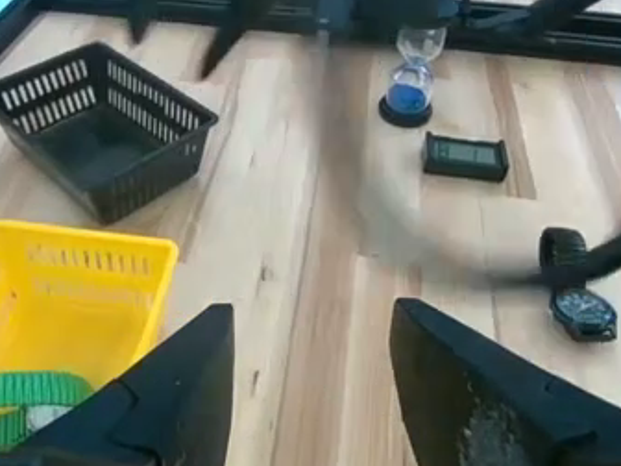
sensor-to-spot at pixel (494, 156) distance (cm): 47.3
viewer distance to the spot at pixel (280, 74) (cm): 55.7
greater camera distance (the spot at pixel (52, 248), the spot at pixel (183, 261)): spot at pixel (183, 261)
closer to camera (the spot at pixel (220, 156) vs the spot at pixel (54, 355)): spot at pixel (54, 355)
